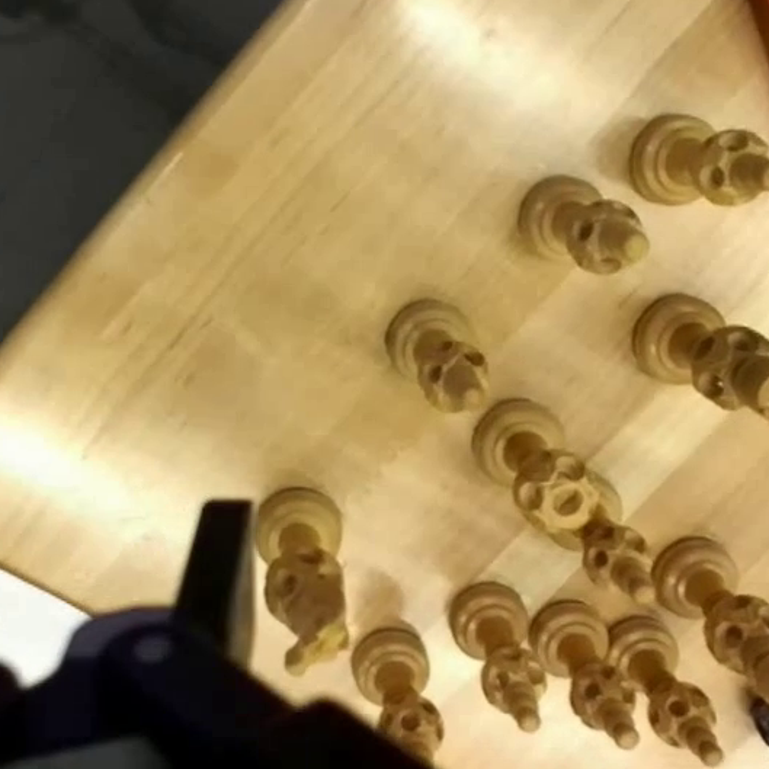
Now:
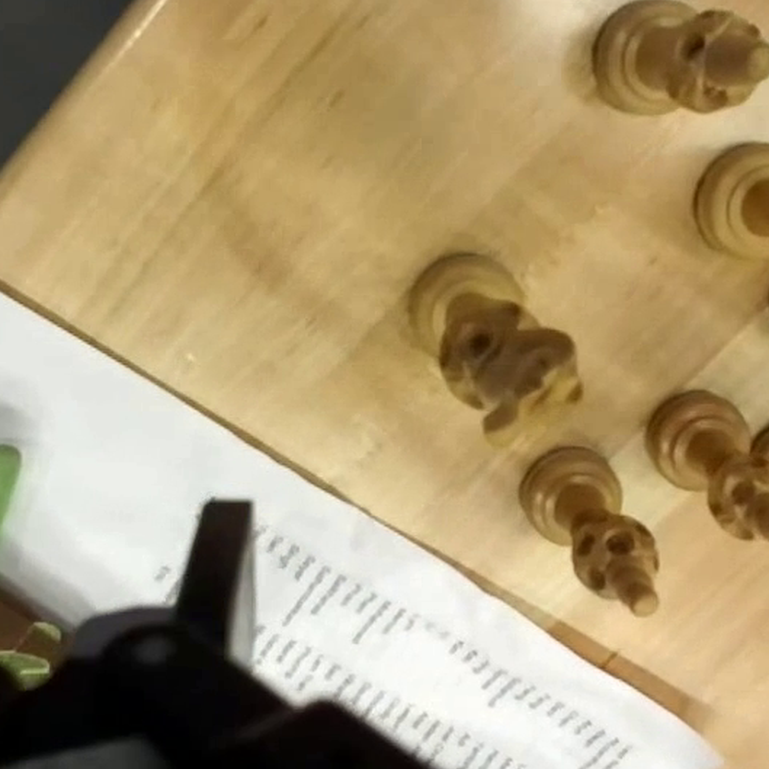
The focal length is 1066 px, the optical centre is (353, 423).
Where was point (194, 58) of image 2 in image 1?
[74, 353]
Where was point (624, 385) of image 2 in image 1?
[428, 580]
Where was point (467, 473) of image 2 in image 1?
hidden
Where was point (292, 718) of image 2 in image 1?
on the gripper
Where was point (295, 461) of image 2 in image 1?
hidden
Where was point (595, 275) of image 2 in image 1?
[400, 500]
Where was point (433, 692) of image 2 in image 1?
out of view
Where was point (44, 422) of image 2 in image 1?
out of view
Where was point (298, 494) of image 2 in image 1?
hidden
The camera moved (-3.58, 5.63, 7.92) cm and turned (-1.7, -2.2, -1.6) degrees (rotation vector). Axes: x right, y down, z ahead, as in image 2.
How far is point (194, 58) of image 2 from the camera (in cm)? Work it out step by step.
Same point in image 1: (74, 353)
Lens distortion: small
Without the rotation = (74, 353) rotated by (1.7, 2.2, 1.6) degrees = (119, 315)
Shift in y = 315 - 58 = 257 px
Pixels from centre = 315 - 423 = -108 px
Depth = (focal length * move down - pixels from centre * move ahead) / shift = (1066 * 5.63 - (-108) * 7.92) / 257 = (6001.58 - (-855.36)) / 257 = 6856.94 / 257 = 26.7 cm
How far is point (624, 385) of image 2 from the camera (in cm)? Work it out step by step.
Same point in image 1: (428, 580)
Lens distortion: small
Without the rotation = (428, 580) rotated by (1.7, 2.2, 1.6) degrees = (465, 551)
Shift in y = 551 - 385 = 166 px
Pixels from centre = 551 - 423 = 128 px
Depth = (focal length * move down - pixels from centre * move ahead) / shift = (1066 * 5.63 - 128 * 7.92) / 166 = (6001.58 - 1013.76) / 166 = 4987.82 / 166 = 30.0 cm
